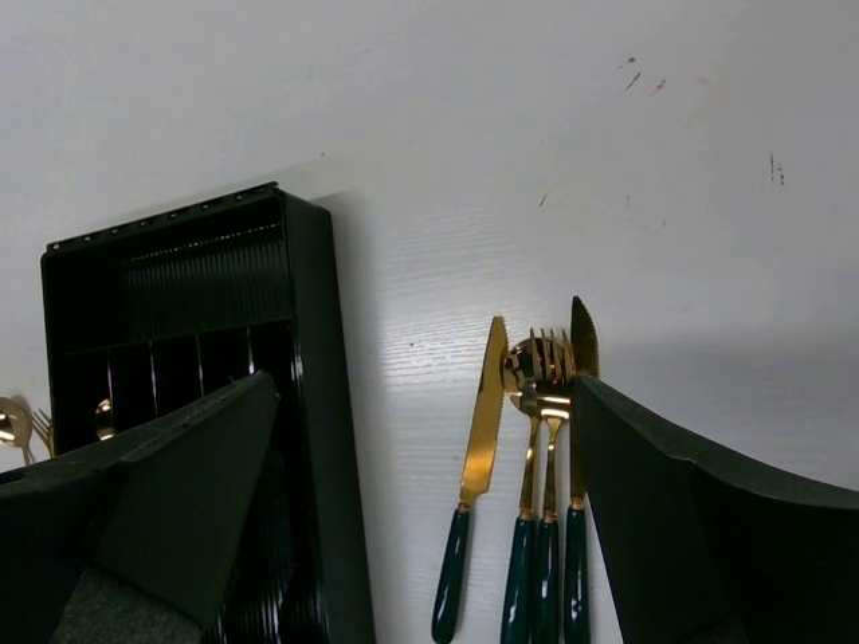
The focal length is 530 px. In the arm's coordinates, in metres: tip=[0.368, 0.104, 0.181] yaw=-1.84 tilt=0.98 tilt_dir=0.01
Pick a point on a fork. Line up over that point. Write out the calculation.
Fork: at (556, 372)
Spot straight below the gripper: (535, 367)
Gap right in the picture ≈ 0.011 m
Gap up in the picture ≈ -0.002 m
Picture right, in the arm's axes = (cos(yaw), sin(yaw)) = (cos(-1.84), sin(-1.84)) = (-0.266, -0.964)
Picture up, in the arm's axes = (-sin(yaw), cos(yaw)) = (0.964, -0.266)
Move = gap right × picture right + gap up × picture up = 0.011 × (-0.266, -0.964) + (-0.002) × (0.964, -0.266) = (-0.005, -0.010) m
Goal = tip + move = (0.368, 0.104) + (-0.005, -0.010) = (0.363, 0.094) m
Distance to move = √((-0.005)² + (-0.010)²) = 0.011 m
Lined up before moving (within 0.02 m)? 0.011 < 0.02, so yes
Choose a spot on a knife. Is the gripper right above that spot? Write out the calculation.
Knife: at (490, 392)
Spot straight below the gripper: (535, 367)
Gap right in the picture ≈ -0.029 m
Gap up in the picture ≈ -0.015 m
Picture right, in the arm's axes = (cos(yaw), sin(yaw)) = (cos(-1.84), sin(-1.84)) = (-0.266, -0.964)
Picture up, in the arm's axes = (-sin(yaw), cos(yaw)) = (0.964, -0.266)
Move = gap right × picture right + gap up × picture up = -0.029 × (-0.266, -0.964) + (-0.015) × (0.964, -0.266) = (-0.007, 0.032) m
Goal = tip + move = (0.368, 0.104) + (-0.007, 0.032) = (0.361, 0.136) m
Distance to move = √((-0.007)² + 0.032²) = 0.033 m
Lined up (within 0.02 m)? 0.033 ≥ 0.02, so no
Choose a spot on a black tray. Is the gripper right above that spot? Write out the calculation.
Black tray: at (171, 305)
Spot straight below the gripper: (535, 367)
Gap right in the picture ≈ -0.273 m
Gap up in the picture ≈ 0.041 m
Picture right, in the arm's axes = (cos(yaw), sin(yaw)) = (cos(-1.84), sin(-1.84)) = (-0.266, -0.964)
Picture up, in the arm's axes = (-sin(yaw), cos(yaw)) = (0.964, -0.266)
Move = gap right × picture right + gap up × picture up = -0.273 × (-0.266, -0.964) + 0.041 × (0.964, -0.266) = (0.112, 0.252) m
Goal = tip + move = (0.368, 0.104) + (0.112, 0.252) = (0.480, 0.356) m
Distance to move = √(0.112² + 0.252²) = 0.276 m
Lined up (within 0.02 m)? 0.276 ≥ 0.02, so no
